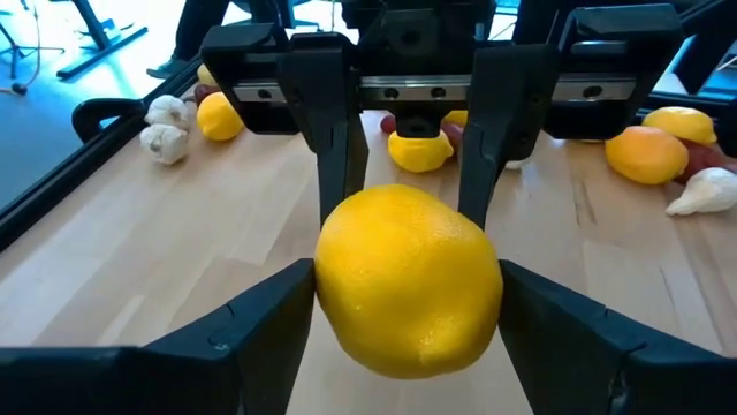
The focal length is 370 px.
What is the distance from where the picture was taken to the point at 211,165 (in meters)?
0.43

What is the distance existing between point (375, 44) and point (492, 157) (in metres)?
0.07

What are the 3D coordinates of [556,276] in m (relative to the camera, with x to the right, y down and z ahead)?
(0.164, 0.057, 0.329)

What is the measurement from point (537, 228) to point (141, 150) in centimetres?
45.5

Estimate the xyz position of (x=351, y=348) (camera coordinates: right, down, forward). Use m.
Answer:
(-0.005, 0.035, 0.094)

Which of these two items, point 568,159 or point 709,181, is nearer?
point 709,181

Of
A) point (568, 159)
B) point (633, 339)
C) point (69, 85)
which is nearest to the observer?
point (633, 339)

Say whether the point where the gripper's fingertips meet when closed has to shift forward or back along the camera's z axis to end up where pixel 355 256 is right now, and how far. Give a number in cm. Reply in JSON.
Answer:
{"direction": "back", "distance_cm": 1.8}

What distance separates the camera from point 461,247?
0.09m

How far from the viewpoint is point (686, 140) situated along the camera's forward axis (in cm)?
40.8

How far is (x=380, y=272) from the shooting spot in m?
0.09

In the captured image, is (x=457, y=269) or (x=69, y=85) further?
(x=69, y=85)

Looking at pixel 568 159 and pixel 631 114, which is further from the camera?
pixel 568 159

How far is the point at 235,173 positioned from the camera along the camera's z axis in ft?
1.37

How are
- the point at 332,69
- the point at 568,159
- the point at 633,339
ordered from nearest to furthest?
the point at 633,339 → the point at 332,69 → the point at 568,159

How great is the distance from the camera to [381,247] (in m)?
0.09

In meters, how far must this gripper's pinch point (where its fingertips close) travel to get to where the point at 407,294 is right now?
0.02

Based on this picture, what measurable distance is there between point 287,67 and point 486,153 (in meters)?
0.08

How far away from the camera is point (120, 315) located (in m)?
0.30

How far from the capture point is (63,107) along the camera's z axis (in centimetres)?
207.4

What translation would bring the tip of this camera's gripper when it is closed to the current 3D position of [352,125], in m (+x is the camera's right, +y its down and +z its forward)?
(-0.018, -0.053, 0.039)

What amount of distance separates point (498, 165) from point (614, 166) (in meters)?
0.37

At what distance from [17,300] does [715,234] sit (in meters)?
0.64

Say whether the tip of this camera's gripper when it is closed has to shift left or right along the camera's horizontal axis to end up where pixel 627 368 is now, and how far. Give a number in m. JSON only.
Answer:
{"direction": "right", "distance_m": 0.029}

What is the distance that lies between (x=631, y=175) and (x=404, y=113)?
35.1 cm

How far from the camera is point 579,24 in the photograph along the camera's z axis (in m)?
0.13

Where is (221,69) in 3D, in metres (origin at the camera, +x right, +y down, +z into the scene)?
(-0.064, -0.060, 0.158)
